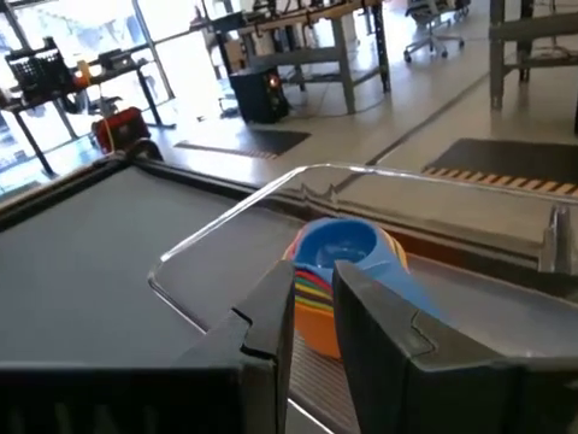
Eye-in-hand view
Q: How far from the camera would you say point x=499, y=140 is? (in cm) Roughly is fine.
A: 251 cm
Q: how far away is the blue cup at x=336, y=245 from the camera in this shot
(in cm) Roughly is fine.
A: 27 cm
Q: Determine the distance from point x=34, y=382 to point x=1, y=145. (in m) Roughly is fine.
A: 4.88 m
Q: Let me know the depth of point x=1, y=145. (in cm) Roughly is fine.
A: 390 cm
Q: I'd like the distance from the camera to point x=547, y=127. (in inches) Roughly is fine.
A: 99 in
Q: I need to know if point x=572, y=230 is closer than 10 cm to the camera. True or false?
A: false
